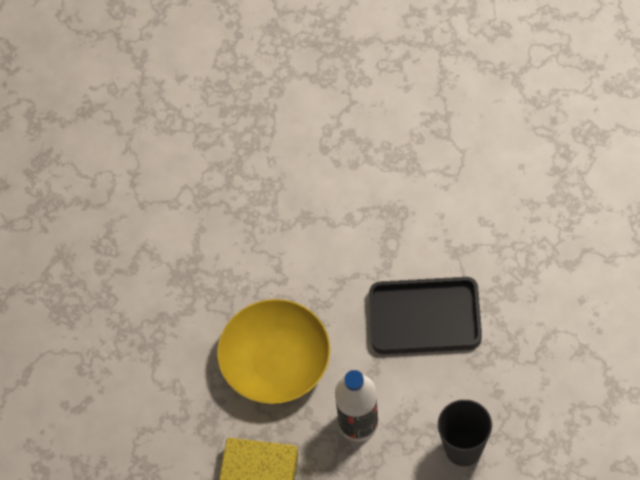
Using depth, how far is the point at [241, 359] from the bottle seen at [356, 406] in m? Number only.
0.27
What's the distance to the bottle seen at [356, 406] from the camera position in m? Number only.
2.90
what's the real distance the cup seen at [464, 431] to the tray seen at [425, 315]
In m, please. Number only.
0.21
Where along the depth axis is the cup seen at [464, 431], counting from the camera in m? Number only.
3.02
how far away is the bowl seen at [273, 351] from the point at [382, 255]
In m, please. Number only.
0.25
